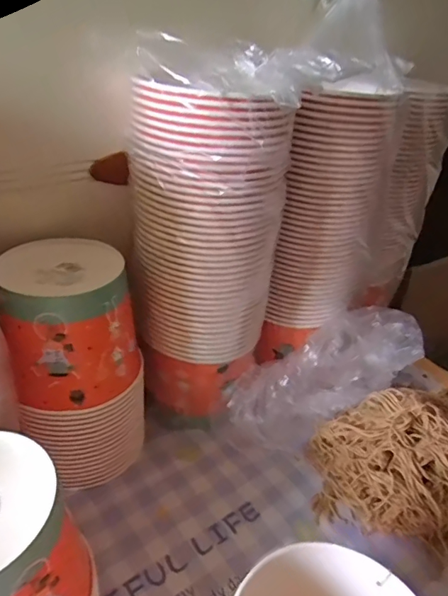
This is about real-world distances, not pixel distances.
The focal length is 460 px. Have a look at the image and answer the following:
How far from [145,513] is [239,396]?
0.576ft

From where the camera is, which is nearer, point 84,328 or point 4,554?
point 4,554

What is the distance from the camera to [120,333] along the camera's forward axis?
0.49 m

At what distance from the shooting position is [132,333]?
523 mm

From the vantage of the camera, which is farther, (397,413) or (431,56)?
(431,56)

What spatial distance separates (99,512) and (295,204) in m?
0.43

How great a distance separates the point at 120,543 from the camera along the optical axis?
0.50 metres

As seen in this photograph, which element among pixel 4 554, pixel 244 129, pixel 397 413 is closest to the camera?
pixel 4 554

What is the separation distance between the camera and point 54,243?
53.5 centimetres

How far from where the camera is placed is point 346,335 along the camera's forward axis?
594mm

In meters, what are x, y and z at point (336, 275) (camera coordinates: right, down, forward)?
(0.152, -0.030, 0.625)

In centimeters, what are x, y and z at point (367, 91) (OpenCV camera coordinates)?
(15.5, -22.4, 50.1)

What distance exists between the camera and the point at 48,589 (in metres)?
0.33

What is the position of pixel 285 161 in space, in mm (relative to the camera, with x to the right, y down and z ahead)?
(63, -141, 478)

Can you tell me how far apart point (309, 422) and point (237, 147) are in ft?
1.27

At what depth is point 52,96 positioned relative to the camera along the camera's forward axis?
0.50 meters

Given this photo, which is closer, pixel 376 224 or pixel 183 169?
pixel 183 169

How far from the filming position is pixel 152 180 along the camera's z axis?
1.519ft

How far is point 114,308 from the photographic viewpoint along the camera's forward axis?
18.43 inches

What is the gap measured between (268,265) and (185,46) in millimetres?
247

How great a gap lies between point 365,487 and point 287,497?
9.5cm

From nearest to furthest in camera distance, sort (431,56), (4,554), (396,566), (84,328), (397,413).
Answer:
(4,554), (84,328), (396,566), (397,413), (431,56)

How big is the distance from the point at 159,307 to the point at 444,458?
386 mm
